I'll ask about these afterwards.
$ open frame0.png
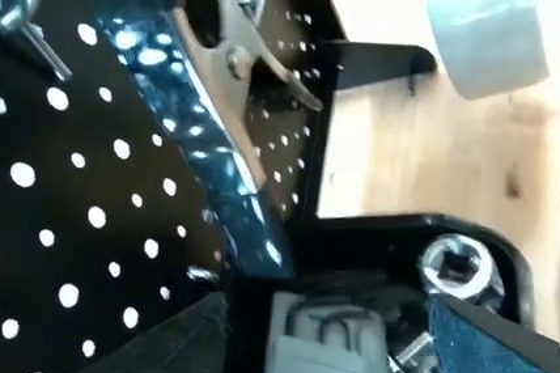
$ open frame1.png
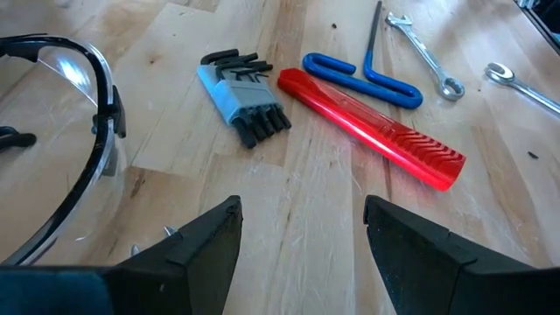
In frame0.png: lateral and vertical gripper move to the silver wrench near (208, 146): left by 32 millimetres / up by 41 millimetres
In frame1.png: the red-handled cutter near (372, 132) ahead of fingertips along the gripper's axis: 89 millimetres
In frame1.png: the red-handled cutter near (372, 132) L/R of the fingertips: right
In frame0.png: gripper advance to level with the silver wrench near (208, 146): 14 millimetres
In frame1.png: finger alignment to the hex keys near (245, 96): left by 34 millimetres / up by 31 millimetres
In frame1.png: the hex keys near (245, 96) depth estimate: 186 millimetres
